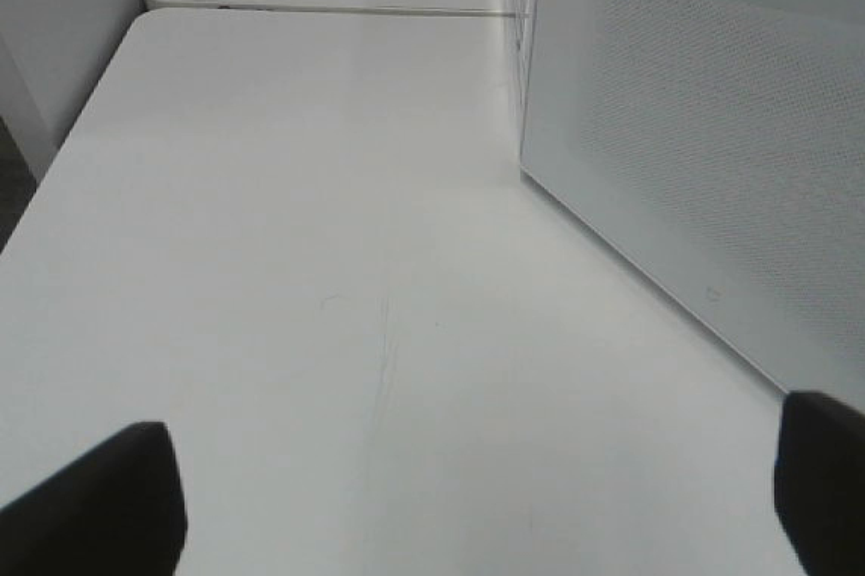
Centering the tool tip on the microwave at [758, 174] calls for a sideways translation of 14.0cm to the right.
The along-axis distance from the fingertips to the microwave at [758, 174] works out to 25.9cm.
